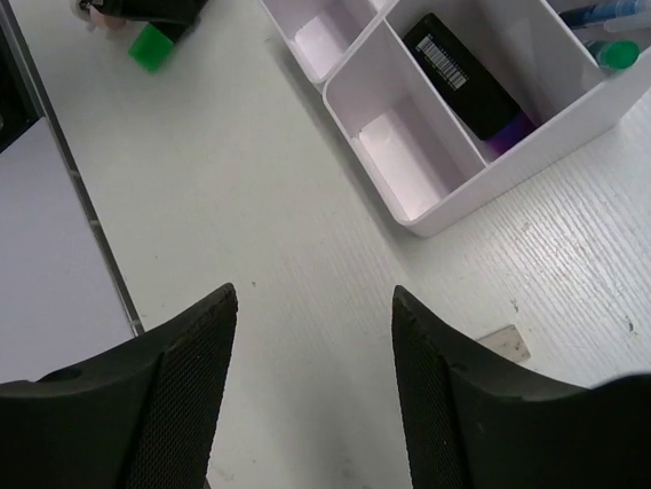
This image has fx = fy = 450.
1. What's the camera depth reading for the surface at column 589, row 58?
approximately 16.6 centimeters
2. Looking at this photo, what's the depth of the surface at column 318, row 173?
approximately 32.2 centimeters
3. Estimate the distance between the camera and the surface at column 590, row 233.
approximately 26.1 centimeters
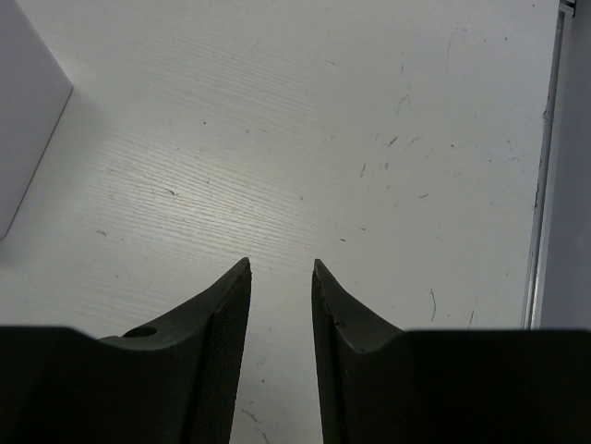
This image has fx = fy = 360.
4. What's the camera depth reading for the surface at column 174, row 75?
approximately 31.6 centimeters
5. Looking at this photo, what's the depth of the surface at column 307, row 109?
approximately 33.6 centimeters
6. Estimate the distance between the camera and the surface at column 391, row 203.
approximately 33.6 centimeters
